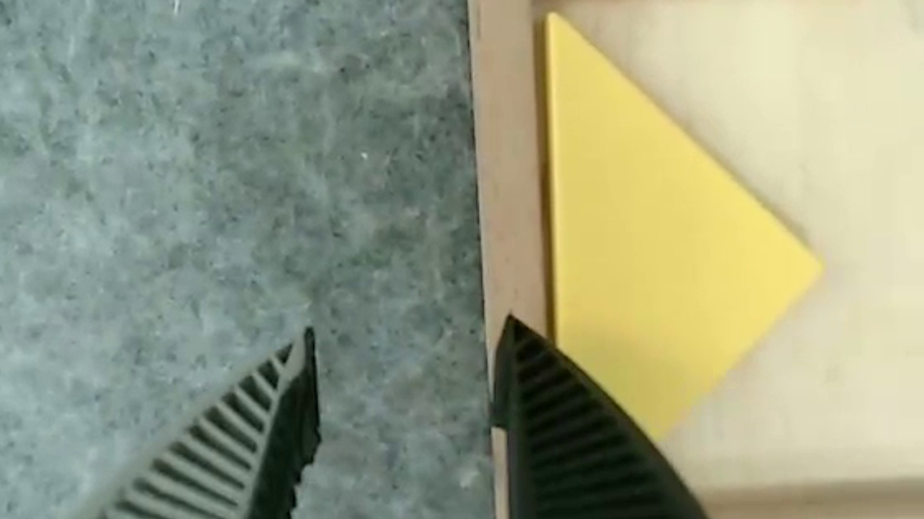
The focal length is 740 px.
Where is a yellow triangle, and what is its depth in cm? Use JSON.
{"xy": [672, 269], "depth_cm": 13.4}
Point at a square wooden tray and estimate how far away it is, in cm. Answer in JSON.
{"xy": [768, 27], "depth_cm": 13.7}
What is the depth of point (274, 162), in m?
0.142
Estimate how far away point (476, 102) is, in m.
0.133
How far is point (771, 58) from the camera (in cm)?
13.8
